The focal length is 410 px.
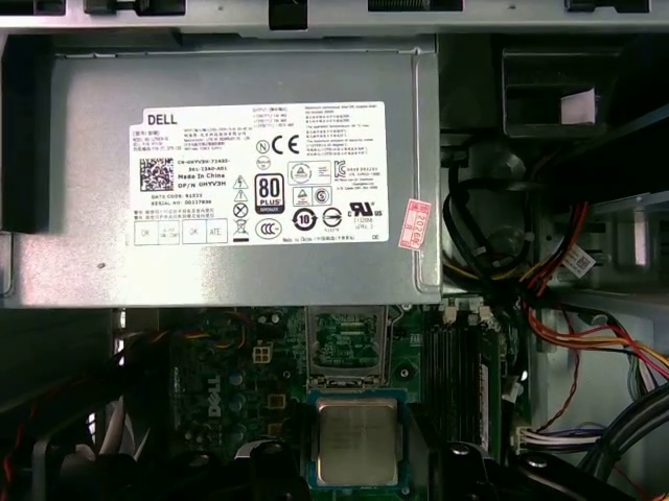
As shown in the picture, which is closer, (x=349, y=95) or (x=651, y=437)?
(x=349, y=95)

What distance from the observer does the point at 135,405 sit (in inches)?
7.74

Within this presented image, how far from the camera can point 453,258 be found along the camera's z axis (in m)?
0.273

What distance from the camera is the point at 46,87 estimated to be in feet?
0.405

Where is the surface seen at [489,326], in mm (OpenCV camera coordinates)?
(94, 43, 251)

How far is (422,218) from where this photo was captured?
12.4 centimetres

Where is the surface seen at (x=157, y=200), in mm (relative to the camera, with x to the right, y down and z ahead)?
(-53, -16, 124)

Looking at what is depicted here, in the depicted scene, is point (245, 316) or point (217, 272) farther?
point (245, 316)

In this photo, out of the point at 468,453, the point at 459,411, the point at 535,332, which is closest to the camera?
the point at 468,453

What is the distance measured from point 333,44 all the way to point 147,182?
70mm

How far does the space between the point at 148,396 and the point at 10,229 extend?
0.116 metres

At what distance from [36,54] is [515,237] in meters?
0.268

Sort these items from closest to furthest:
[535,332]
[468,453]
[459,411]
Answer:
[468,453]
[535,332]
[459,411]

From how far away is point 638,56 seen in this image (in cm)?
13.4

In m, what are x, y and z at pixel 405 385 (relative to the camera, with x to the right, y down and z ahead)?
(0.045, 0.084, 0.266)

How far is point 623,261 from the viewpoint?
10.76 inches

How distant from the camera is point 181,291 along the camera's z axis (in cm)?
12.4

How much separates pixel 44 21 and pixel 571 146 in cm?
26.1

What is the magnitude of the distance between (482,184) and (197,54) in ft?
0.508

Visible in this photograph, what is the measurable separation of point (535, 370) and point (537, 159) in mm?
141

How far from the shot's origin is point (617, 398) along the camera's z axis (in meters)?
0.266

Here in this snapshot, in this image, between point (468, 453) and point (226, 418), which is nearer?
point (468, 453)

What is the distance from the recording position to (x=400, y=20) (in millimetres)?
116
